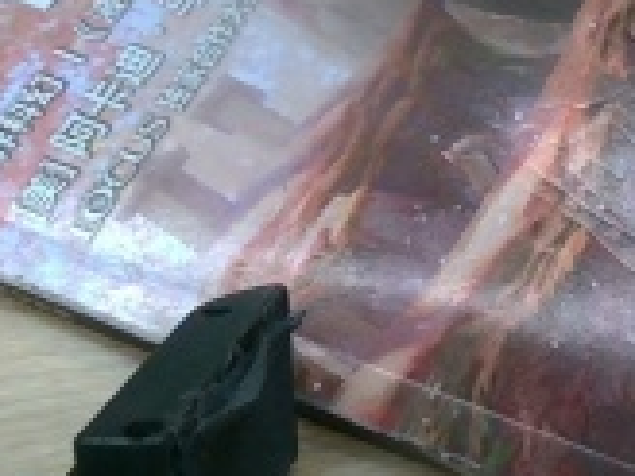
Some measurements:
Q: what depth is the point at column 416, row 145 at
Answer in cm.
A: Looking through the camera, the point at column 416, row 145 is about 14.3 centimetres away.
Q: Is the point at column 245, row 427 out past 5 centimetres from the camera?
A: yes
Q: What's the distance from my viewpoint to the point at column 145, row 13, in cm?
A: The range from the camera to the point at column 145, row 13 is 16.5 centimetres.
